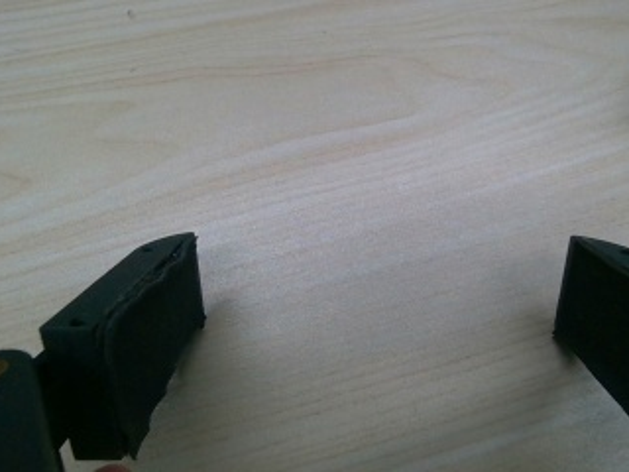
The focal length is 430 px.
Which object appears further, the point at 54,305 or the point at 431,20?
the point at 431,20

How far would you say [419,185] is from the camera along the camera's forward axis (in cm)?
11.6

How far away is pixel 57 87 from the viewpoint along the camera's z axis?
142 millimetres

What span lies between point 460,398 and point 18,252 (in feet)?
0.377

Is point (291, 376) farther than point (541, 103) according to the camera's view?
No

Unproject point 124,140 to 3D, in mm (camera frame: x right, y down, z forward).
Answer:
(-56, -28, 130)

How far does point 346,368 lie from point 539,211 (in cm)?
6.6

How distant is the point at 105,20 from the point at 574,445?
0.626 feet

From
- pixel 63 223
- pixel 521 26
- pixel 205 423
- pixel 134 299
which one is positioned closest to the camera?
pixel 134 299

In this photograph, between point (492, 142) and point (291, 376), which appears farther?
point (492, 142)

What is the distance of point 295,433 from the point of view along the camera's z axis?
0.293ft

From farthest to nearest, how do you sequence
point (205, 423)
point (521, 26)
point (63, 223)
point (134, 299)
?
1. point (521, 26)
2. point (63, 223)
3. point (205, 423)
4. point (134, 299)

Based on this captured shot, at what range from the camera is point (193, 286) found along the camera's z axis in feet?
0.289

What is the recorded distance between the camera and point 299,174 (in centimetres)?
12.0

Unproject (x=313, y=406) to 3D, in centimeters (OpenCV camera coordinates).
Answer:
(0.0, 3.7, 9.2)

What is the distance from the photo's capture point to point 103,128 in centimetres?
13.3

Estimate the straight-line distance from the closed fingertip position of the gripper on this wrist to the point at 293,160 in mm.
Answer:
38

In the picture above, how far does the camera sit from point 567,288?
3.18 inches

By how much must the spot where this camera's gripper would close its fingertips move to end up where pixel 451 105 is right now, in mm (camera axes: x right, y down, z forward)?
(25, -48, 16)

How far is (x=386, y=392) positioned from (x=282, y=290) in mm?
34

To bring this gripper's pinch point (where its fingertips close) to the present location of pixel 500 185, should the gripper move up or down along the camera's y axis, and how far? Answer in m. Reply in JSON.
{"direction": "up", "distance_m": 0.021}

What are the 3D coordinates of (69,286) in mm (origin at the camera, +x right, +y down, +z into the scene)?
(-60, 12, 109)

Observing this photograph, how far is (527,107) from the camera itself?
0.417 ft

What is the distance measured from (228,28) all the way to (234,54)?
14mm

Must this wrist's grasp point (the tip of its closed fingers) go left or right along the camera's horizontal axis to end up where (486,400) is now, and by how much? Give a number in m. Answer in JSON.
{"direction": "right", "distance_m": 0.020}

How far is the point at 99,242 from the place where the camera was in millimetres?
114

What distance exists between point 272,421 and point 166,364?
27mm
